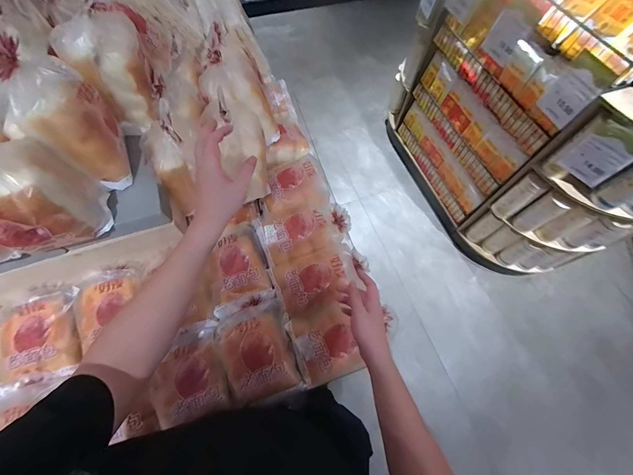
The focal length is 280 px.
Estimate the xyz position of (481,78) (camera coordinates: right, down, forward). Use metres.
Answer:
(0.693, -0.671, 1.210)

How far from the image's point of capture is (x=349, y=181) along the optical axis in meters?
1.79

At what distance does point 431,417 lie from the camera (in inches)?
53.56

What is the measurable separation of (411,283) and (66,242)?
1519 mm

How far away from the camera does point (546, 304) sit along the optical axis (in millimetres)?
1507

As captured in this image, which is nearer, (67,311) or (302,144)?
(67,311)

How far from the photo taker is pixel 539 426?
51.26 inches

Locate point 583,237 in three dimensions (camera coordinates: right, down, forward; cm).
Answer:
(110.4, -0.2, 118.8)

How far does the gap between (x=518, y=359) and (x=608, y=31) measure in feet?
4.45

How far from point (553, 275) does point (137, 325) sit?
1.87m

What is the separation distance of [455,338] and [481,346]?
0.415 feet

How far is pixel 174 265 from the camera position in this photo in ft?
1.35

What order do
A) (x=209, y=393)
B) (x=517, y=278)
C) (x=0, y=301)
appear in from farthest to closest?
1. (x=517, y=278)
2. (x=0, y=301)
3. (x=209, y=393)

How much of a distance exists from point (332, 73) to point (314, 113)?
0.44 meters

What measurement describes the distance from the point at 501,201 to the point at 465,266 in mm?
467

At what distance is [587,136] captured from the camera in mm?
936

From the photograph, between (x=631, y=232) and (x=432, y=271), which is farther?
(x=432, y=271)

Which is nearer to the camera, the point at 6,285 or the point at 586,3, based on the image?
the point at 6,285

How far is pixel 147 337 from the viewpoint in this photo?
39.3 cm

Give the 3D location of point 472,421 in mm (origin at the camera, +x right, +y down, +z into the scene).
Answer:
(736, 866, 1344)

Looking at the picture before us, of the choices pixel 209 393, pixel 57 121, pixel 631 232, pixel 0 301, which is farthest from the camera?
pixel 631 232

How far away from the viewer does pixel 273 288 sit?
2.137 feet

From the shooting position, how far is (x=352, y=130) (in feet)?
6.71
